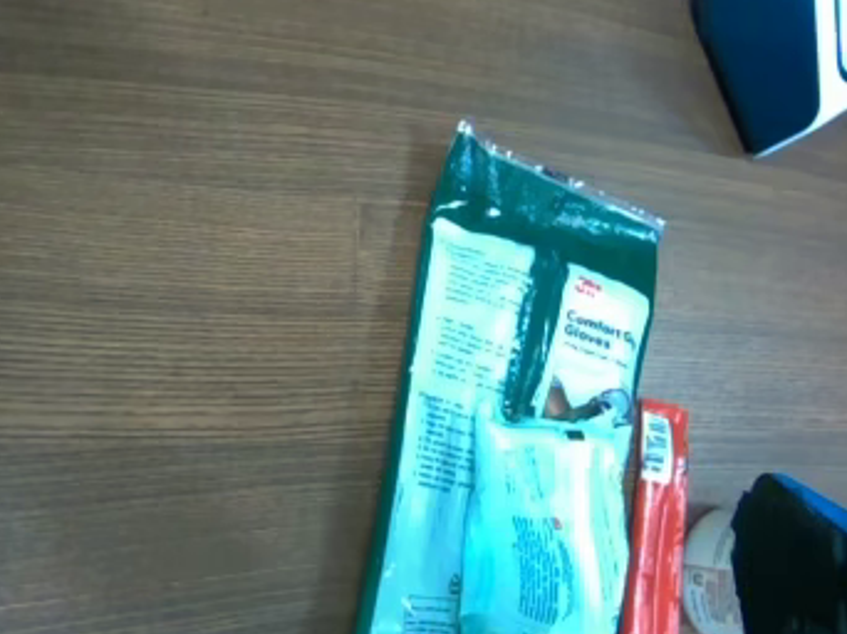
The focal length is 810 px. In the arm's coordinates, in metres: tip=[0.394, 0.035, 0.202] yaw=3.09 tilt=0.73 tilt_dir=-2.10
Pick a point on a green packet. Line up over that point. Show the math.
Green packet: at (541, 251)
Where the gripper would land: (87, 432)
Gap right in the picture ≈ 0.197 m
Gap up in the picture ≈ 0.080 m
Picture right, in the arm's axes = (cos(yaw), sin(yaw)) = (cos(3.09), sin(3.09)) = (-0.999, 0.052)
Picture up, in the arm's axes = (-sin(yaw), cos(yaw)) = (-0.052, -0.999)
Move = gap right * picture right + gap up * picture up = 0.197 * (-0.999, 0.052) + 0.080 * (-0.052, -0.999) = (-0.201, -0.070) m
Goal = tip + move = (0.394, 0.035) + (-0.201, -0.070) = (0.193, -0.035) m
Length of the move = sqrt((-0.201)^2 + (-0.070)^2) = 0.213 m
Lined up before the move (within 0.02 m)? 0.213 >= 0.02, so no
